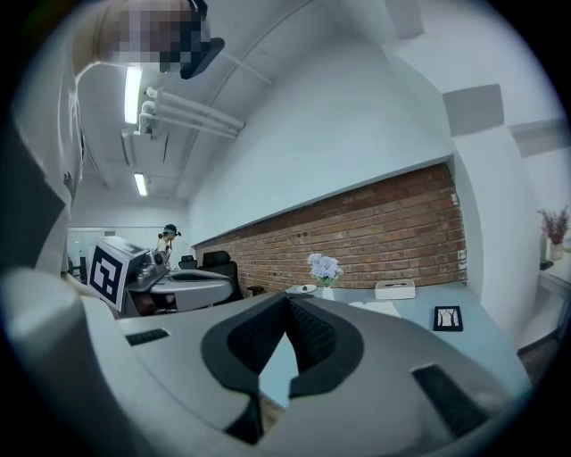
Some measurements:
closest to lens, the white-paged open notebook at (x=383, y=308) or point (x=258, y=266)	The white-paged open notebook at (x=383, y=308)
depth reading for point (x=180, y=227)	3.86 metres
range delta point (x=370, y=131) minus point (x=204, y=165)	-2.10 metres
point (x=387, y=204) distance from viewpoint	0.69 metres
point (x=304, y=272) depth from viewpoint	1.11 metres
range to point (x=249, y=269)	1.68 metres
